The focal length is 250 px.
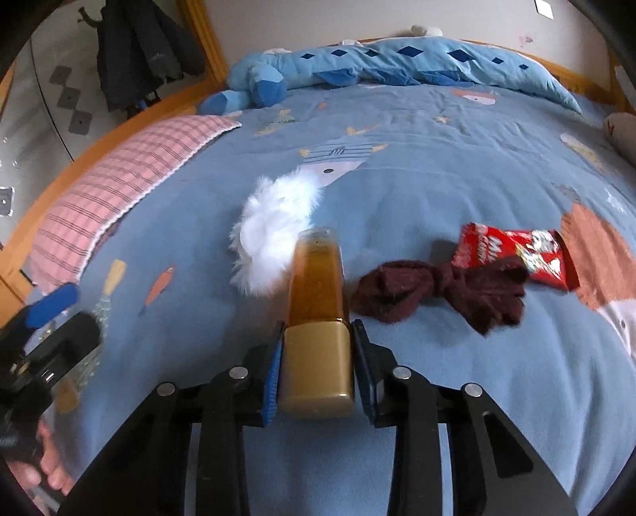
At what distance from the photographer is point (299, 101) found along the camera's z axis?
64.9 centimetres

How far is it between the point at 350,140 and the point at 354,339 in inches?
12.84

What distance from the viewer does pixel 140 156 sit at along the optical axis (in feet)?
1.328

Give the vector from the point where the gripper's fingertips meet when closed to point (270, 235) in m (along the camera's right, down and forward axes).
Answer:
(-0.032, -0.057, 0.029)

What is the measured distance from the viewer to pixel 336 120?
43.7 centimetres

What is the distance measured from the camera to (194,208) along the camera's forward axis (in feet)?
0.987

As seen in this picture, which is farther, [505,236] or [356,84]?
[356,84]

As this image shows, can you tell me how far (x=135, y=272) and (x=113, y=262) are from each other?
0.242ft

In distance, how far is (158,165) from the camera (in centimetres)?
41.7

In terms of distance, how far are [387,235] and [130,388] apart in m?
0.244

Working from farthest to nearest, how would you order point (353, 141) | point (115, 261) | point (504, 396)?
1. point (353, 141)
2. point (115, 261)
3. point (504, 396)

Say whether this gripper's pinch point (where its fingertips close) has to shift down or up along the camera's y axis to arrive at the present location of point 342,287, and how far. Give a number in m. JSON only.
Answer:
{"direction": "up", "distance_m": 0.026}

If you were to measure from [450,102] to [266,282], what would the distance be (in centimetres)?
58.4

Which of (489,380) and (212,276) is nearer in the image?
(489,380)

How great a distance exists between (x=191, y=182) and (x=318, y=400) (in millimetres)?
421

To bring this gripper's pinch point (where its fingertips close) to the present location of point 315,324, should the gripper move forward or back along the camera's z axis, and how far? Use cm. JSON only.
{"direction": "back", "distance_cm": 2.5}

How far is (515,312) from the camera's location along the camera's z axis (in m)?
0.101

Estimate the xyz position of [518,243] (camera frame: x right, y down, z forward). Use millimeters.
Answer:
(133, -16, 120)

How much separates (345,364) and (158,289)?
0.665 feet

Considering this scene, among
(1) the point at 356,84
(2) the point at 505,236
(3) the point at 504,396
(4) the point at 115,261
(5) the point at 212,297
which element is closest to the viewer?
(3) the point at 504,396

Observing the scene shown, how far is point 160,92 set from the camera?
2.726 ft

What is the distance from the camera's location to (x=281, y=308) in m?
0.157

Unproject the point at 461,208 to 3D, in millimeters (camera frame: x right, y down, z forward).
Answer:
(123, -50, 178)

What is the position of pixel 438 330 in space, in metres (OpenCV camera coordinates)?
(0.065, 0.034, 0.117)

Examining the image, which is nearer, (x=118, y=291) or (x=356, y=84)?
(x=118, y=291)

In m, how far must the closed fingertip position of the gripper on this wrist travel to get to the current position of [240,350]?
0.054

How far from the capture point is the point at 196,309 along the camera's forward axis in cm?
17.6
